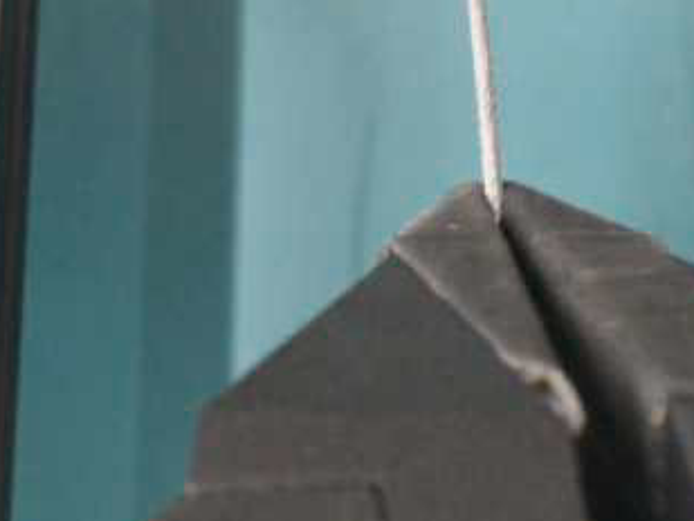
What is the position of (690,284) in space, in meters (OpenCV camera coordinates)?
(0.026, 0.002, 0.111)

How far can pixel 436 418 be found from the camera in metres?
0.09

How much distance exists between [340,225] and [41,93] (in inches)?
2.04

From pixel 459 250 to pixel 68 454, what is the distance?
11.3cm

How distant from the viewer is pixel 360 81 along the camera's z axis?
227 mm

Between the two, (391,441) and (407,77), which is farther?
(407,77)

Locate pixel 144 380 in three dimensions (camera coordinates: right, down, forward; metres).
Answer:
(-0.031, 0.018, 0.222)

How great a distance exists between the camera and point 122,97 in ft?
0.75

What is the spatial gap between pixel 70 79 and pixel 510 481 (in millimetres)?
164

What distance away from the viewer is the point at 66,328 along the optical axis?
22.4cm

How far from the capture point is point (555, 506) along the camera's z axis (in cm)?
7.7

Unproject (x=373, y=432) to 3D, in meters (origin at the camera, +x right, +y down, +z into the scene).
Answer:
(0.002, 0.010, 0.084)

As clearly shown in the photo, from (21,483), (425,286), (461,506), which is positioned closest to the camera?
(461,506)

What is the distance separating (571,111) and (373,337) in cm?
13.0

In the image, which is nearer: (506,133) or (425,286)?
(425,286)

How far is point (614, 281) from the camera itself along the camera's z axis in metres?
0.11

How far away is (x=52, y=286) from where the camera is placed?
0.23 metres

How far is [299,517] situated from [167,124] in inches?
6.22

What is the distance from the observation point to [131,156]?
0.23 meters

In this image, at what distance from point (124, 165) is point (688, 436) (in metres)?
0.15

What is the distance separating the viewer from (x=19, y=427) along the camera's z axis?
22.2 centimetres

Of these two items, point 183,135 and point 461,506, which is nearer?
point 461,506

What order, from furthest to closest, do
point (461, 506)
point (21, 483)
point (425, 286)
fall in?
point (21, 483), point (425, 286), point (461, 506)
